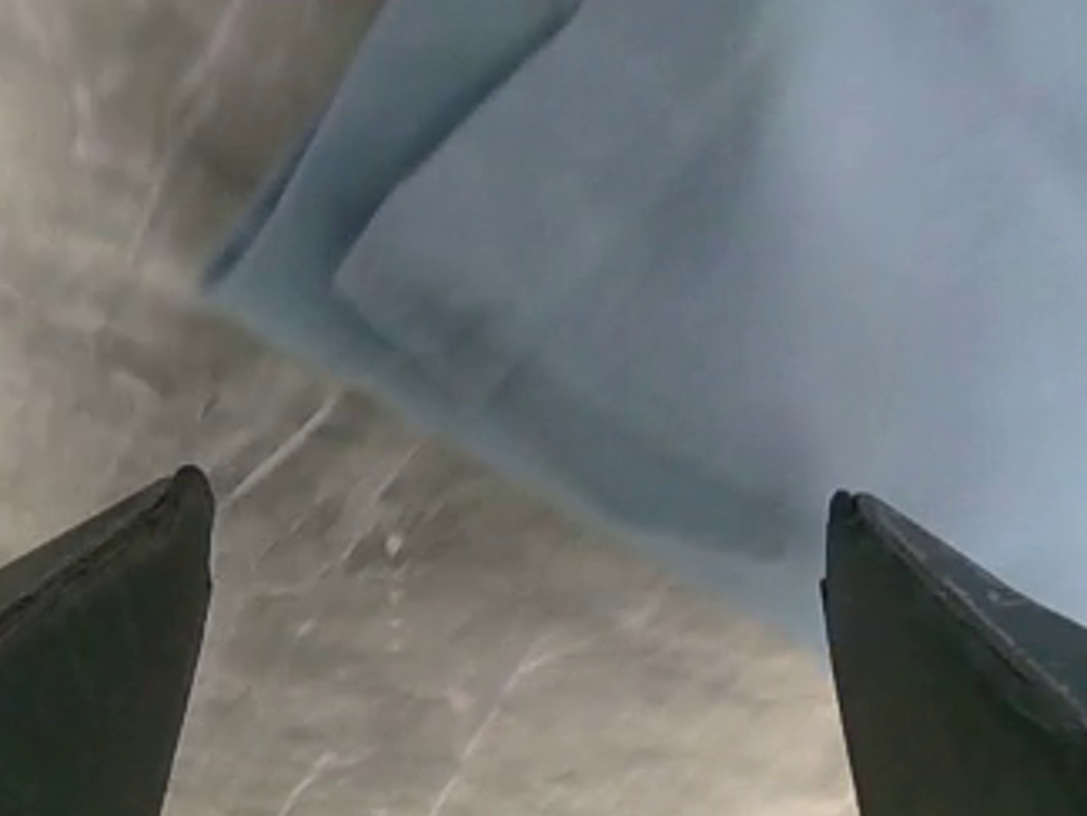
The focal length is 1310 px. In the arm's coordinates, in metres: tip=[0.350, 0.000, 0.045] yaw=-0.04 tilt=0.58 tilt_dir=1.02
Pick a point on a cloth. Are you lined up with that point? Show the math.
Cloth: at (1021, 68)
Where the gripper would land: (450, 399)
Error right in the picture ≈ 0.081 m
Error up in the picture ≈ 0.042 m
Picture right, in the arm's axes = (cos(yaw), sin(yaw)) = (cos(-0.04), sin(-0.04)) = (0.999, -0.040)
Picture up, in the arm's axes = (-sin(yaw), cos(yaw)) = (0.040, 0.999)
Move = error right · picture right + error up · picture up = 0.081 · (0.999, -0.040) + 0.042 · (0.040, 0.999) = (0.083, 0.039) m
New position = tip + move = (0.350, 0.000) + (0.083, 0.039) = (0.433, 0.039) m
Length of the move = √(0.083² + 0.039²) = 0.092 m
Lined up (within 0.02 m)? 0.092 ≥ 0.02, so no
